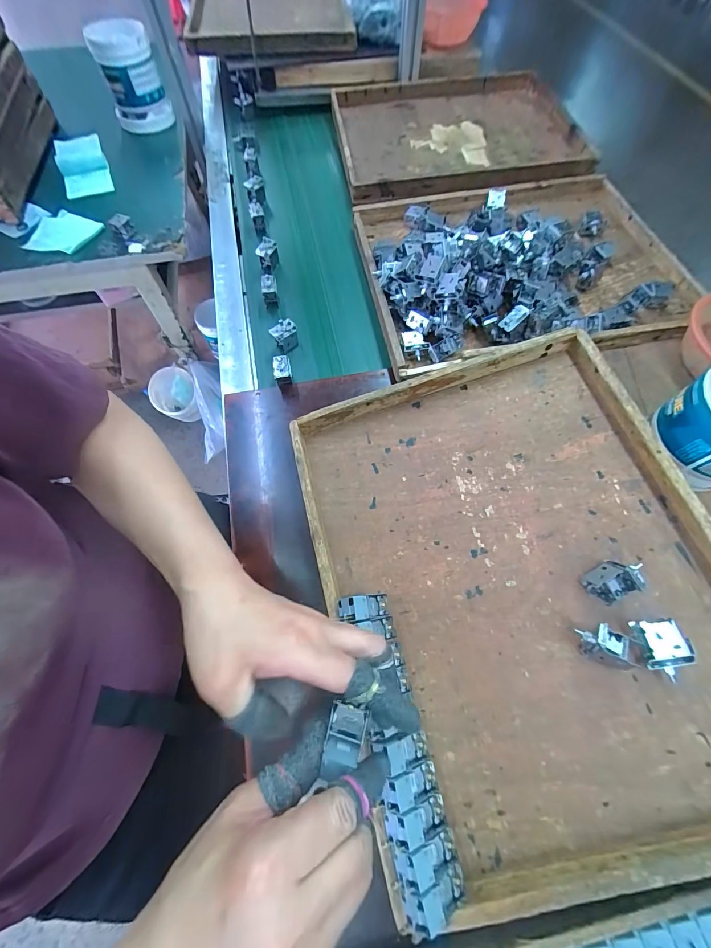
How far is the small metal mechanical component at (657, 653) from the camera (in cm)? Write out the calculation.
Endpoints: (631, 621), (674, 681)
True size: about 6.9 cm
Size in the image = sqrt((674 - 631)^2 + (681 - 621)^2) = 74 px
Focal length: about 360 px
Distance = focal length * true size / size in the image = 360 * 6.9 / 74 = 33.6 cm
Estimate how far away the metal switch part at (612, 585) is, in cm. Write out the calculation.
Endpoints: (585, 591), (642, 564)
True size: about 6.3 cm
Size in the image = sqrt((642 - 585)^2 + (591 - 564)^2) = 63 px
Distance = focal length * true size / size in the image = 360 * 6.3 / 63 = 36.0 cm
